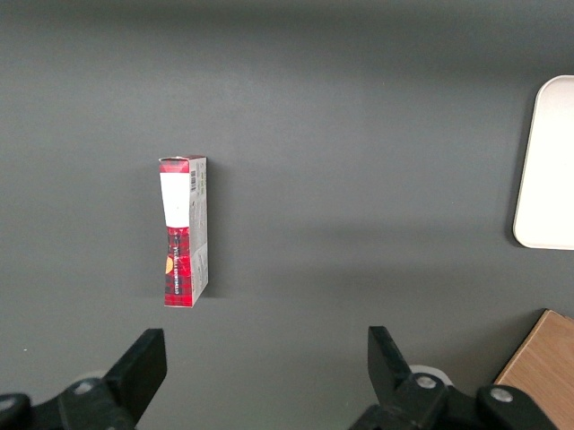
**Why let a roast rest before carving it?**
Resting lets the juices settle so less runs out when you slice it.

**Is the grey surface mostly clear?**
Yes, most of the grey surface is empty.

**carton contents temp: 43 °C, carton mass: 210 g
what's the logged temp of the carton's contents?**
43 °C

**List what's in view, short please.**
Red-and-white carton, white tray-like item, brown wood-look item, black gripper parts, grey surface

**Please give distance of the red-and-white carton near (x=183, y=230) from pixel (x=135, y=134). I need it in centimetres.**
roughly 18.0 cm

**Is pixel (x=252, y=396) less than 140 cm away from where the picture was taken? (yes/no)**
yes

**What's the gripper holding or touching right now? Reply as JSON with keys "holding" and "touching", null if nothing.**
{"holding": null, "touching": null}

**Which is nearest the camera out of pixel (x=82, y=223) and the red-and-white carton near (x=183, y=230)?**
the red-and-white carton near (x=183, y=230)

